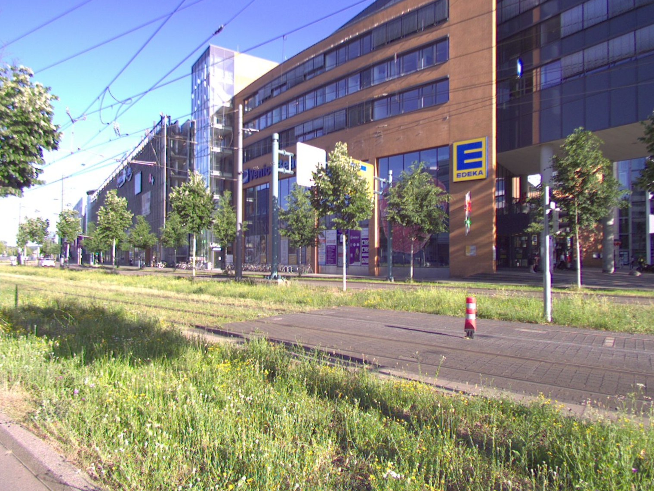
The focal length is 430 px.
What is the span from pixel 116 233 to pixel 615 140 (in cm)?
3722

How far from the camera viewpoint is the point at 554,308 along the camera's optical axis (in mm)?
11653

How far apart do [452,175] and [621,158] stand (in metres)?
15.8

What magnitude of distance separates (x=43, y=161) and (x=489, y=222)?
30.0m

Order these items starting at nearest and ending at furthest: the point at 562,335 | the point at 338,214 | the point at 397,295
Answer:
the point at 562,335 < the point at 397,295 < the point at 338,214

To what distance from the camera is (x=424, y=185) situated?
95.8ft

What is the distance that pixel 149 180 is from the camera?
75.1 m

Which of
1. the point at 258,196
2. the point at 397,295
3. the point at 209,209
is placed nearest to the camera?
the point at 397,295

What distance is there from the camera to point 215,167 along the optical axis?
59.9m

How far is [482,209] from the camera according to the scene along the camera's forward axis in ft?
108

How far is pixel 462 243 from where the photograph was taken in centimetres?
3383

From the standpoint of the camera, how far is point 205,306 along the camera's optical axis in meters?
14.7

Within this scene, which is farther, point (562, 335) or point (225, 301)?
point (225, 301)

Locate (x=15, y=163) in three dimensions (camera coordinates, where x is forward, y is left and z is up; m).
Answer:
(8.21, 6.25, 1.60)

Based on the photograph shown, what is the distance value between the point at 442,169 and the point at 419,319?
1145 inches

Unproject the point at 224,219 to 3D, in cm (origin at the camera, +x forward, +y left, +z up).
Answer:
(4122, 1001, 245)

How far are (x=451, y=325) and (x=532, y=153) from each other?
29.8m

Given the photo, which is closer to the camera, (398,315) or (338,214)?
(398,315)

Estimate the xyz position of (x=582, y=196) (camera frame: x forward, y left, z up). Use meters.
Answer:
(22.91, -13.00, 2.45)

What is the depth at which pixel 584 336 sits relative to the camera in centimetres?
942

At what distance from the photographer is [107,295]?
18.9m

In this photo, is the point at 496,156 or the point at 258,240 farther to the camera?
the point at 258,240

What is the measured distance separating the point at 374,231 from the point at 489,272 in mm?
10531
